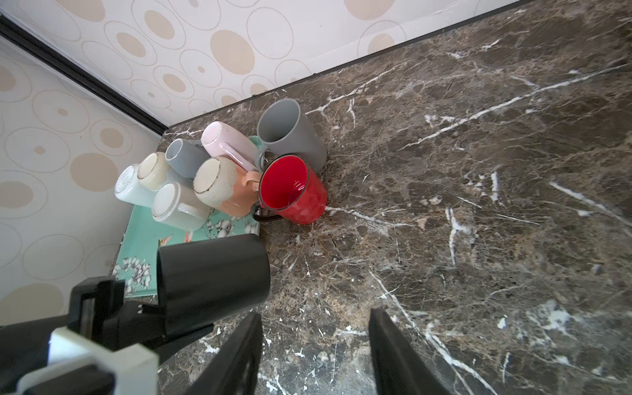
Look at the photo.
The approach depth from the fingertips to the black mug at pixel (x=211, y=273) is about 9.3 centimetres.
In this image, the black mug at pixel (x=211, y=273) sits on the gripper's left.
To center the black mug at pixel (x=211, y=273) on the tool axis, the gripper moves 9.5 centimetres to the left and 6.7 centimetres down.
